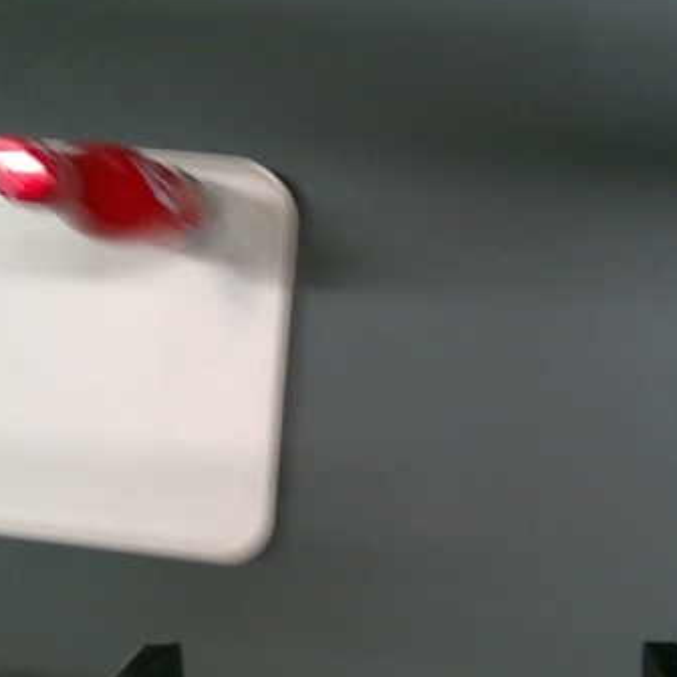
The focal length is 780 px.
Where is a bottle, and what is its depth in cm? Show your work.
Position in the image: (101, 190)
Opposite edges: (83, 232), (108, 143)
Span in pixels = √((108 - 83)² + (232 - 143)²) = 92 px
Real span ≈ 4.5 cm
Depth = focal length × real span / span in pixels = 780 × 4.5 / 92 = 38.2 cm
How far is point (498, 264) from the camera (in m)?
0.509
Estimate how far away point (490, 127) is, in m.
0.500
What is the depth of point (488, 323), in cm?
51.3
